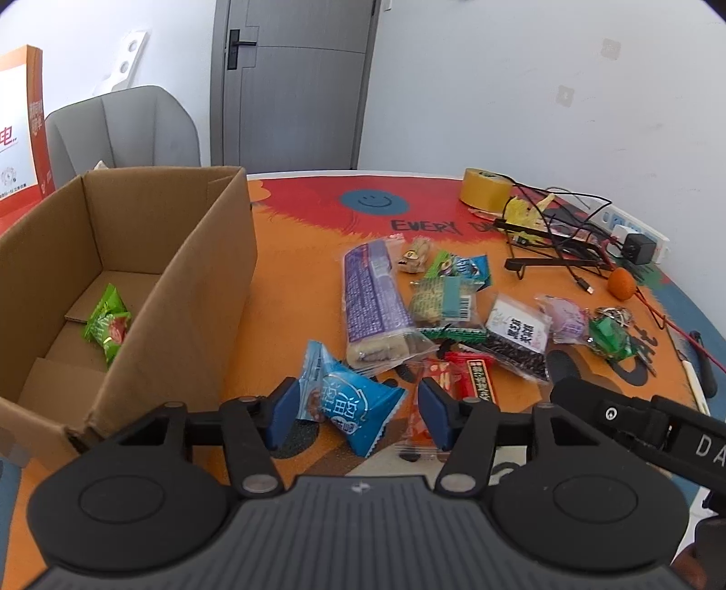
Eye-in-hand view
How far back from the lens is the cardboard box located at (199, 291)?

141 mm

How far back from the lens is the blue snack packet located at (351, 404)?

165 mm

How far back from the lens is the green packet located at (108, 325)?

173 mm

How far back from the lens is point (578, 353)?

256 mm

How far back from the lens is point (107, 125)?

603 mm

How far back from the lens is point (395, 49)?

1297 mm

